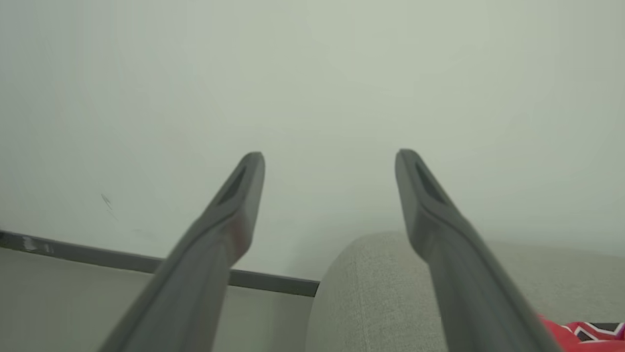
- Answer this for the image: the surface at (554, 204) closer to the camera than the surface at (392, 300)?
a. No
b. Yes
- a. No
- Tell which is farther away: the surface at (565, 89) or the surface at (206, 255).
a. the surface at (206, 255)
b. the surface at (565, 89)
- b. the surface at (565, 89)
- What's the depth of the surface at (7, 102) in this frame?
a. 65 centimeters
b. 39 centimeters
- a. 65 centimeters
